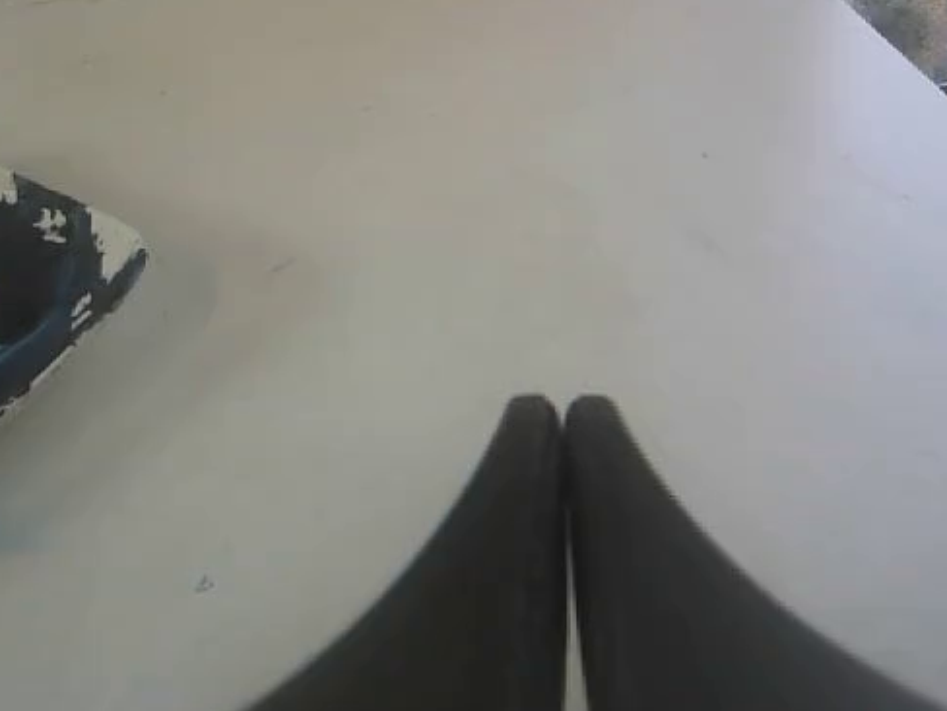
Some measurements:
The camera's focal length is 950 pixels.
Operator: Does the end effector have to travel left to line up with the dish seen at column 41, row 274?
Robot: yep
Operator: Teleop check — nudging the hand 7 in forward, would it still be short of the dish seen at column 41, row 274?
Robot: yep
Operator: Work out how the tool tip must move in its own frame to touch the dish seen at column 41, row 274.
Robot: 8.0 in to the left, 3.4 in down and 10.3 in forward
